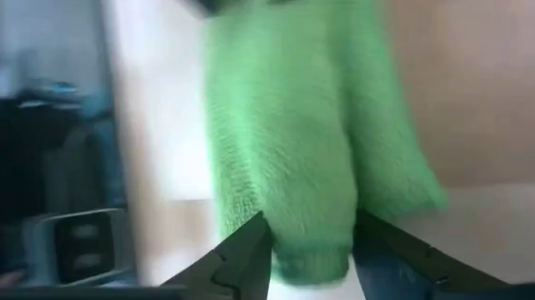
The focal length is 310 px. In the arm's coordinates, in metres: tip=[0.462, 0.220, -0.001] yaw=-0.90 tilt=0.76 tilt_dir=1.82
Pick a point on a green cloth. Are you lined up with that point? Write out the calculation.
Green cloth: at (317, 157)
Where the gripper would land if it went straight down: (312, 219)
Gap right in the image ≈ 0.009 m
Gap up in the image ≈ 0.022 m
Image right, in the arm's axes = (cos(yaw), sin(yaw)) = (cos(-0.90), sin(-0.90)) = (0.622, -0.783)
Image up, in the arm's axes = (-sin(yaw), cos(yaw)) = (0.783, 0.622)
Move = gap right × image right + gap up × image up = 0.009 × (0.622, -0.783) + 0.022 × (0.783, 0.622) = (0.023, 0.007) m
Goal = tip + move = (0.462, 0.220) + (0.023, 0.007) = (0.485, 0.227) m
Length of the move = √(0.023² + 0.007²) = 0.024 m
Lined up (within 0.02 m)? 0.024 ≥ 0.02, so no
